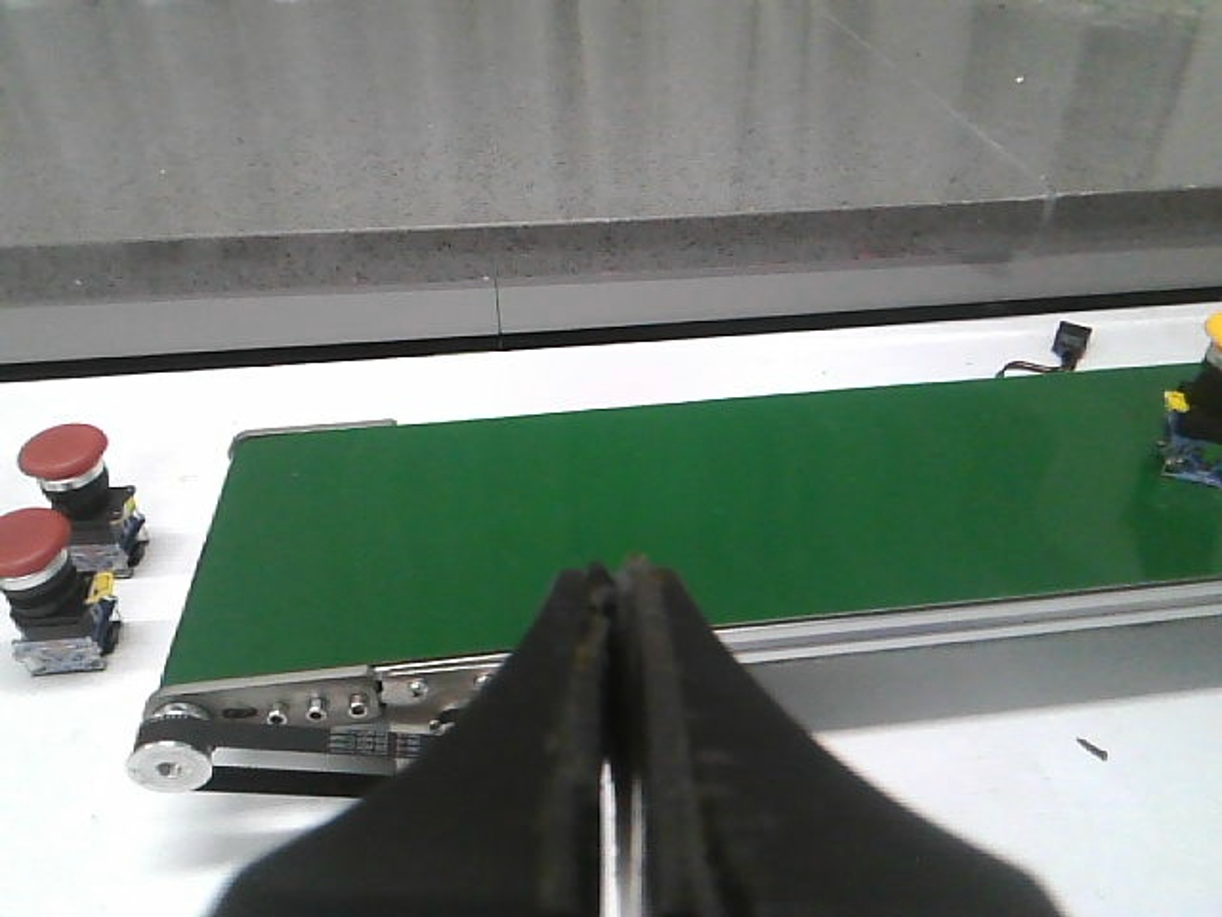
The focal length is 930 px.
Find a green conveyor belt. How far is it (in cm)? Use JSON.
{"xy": [392, 543], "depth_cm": 39.9}
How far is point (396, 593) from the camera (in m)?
0.376
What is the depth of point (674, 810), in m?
0.065
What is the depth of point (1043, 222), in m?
0.640
